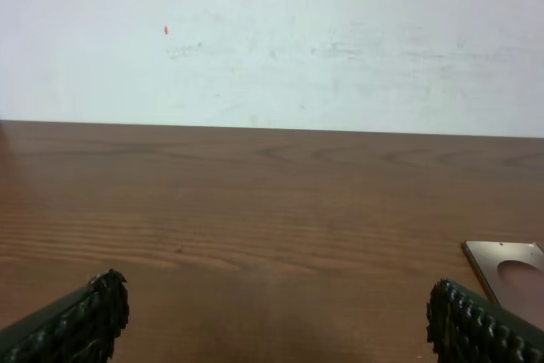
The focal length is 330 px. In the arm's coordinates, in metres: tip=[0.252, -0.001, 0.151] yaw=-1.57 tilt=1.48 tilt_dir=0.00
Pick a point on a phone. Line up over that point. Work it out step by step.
Phone: at (525, 283)
Where the gripper would land: below the image
Error right in the image ≈ 0.234 m
Error up in the image ≈ 0.146 m
Image right, in the arm's axes = (cos(yaw), sin(yaw)) = (cos(-1.57), sin(-1.57)) = (0.001, -1.000)
Image up, in the arm's axes = (-sin(yaw), cos(yaw)) = (1.000, 0.001)
Move = error right × image right + error up × image up = 0.234 × (0.001, -1.000) + 0.146 × (1.000, 0.001) = (0.146, -0.234) m
New position = tip + move = (0.252, -0.001) + (0.146, -0.234) = (0.398, -0.235) m
Length of the move = √(0.146² + (-0.234)²) = 0.276 m
Lined up before moving (within 0.02 m)? 0.276 ≥ 0.02, so no
